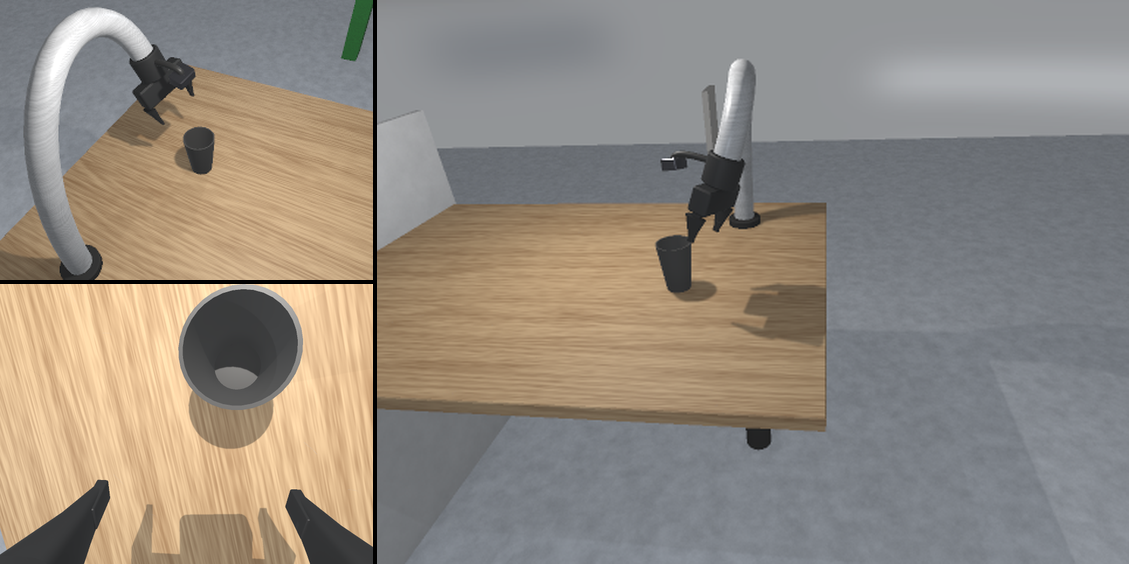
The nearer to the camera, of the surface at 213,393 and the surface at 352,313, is the surface at 213,393.
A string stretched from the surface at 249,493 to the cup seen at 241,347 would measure 0.166m.
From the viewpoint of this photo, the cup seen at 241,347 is 0.255m away.
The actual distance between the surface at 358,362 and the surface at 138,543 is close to 0.335m.
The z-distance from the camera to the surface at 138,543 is 0.318m.
